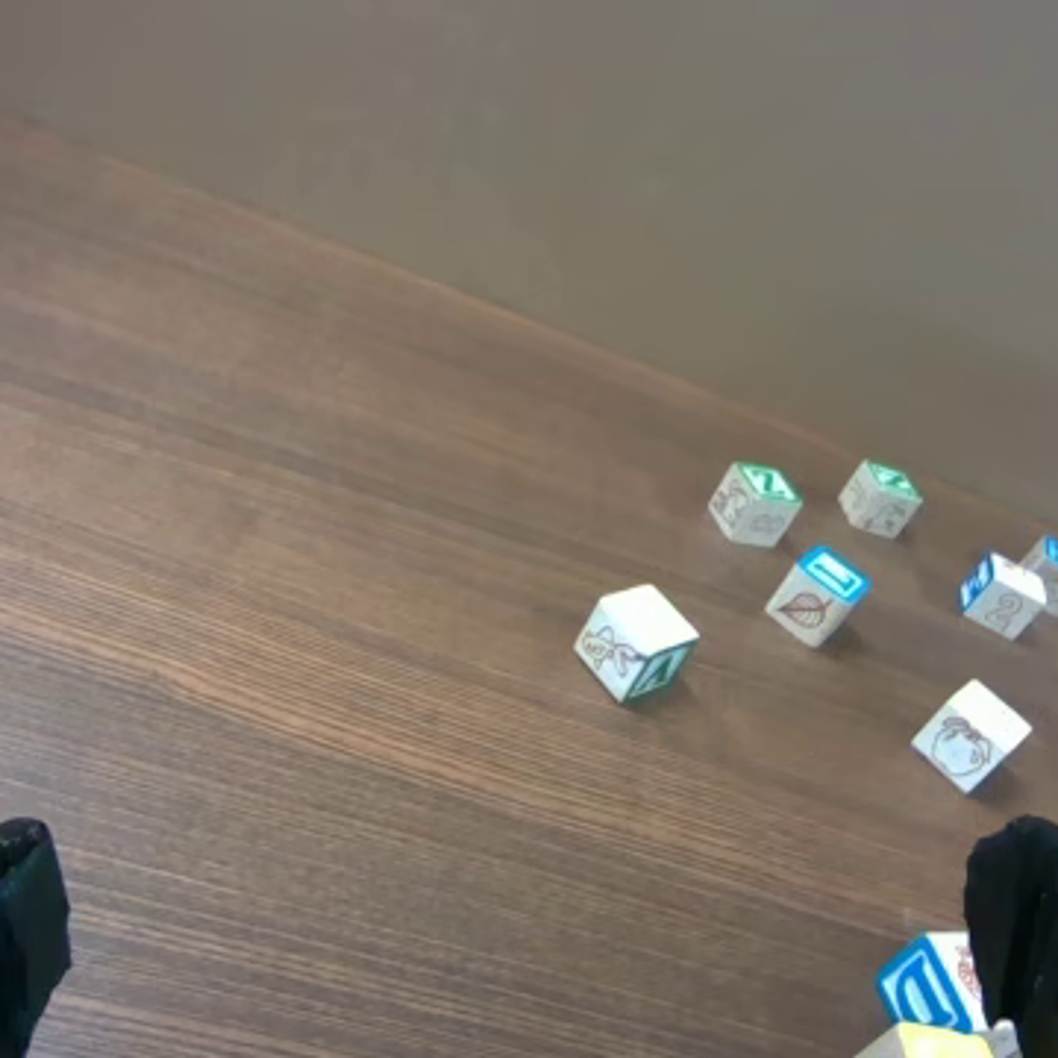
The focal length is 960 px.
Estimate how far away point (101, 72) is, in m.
0.553
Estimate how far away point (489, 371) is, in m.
0.535
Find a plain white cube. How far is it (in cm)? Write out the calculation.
Pixel: (639, 636)
Opposite edges: (598, 602), (672, 683)
Span in the image = √((672 − 598)² + (683 − 602)²) = 110 px
Physical span ≈ 4.3 cm
Distance = focal length × physical span / span in the image = 960 × 4.3 / 110 = 37.5 cm
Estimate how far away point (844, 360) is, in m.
0.618
